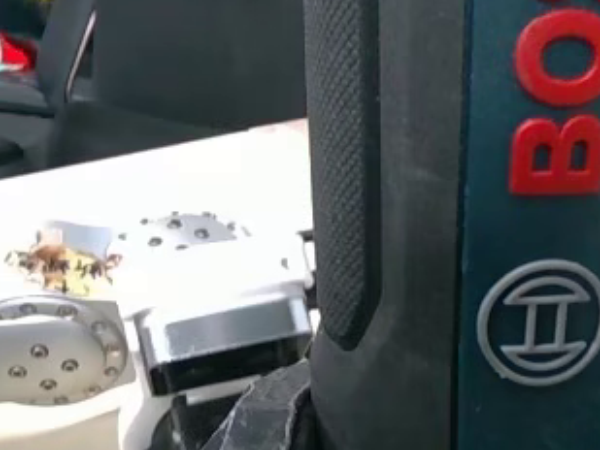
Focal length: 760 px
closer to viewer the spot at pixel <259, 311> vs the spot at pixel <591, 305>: The spot at pixel <591, 305>
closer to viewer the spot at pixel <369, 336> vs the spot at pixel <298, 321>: The spot at pixel <369, 336>
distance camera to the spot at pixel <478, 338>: 6.2cm
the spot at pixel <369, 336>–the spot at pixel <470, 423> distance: 1.2cm
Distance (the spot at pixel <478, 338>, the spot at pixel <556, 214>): 1.2cm
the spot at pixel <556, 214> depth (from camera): 6.0cm
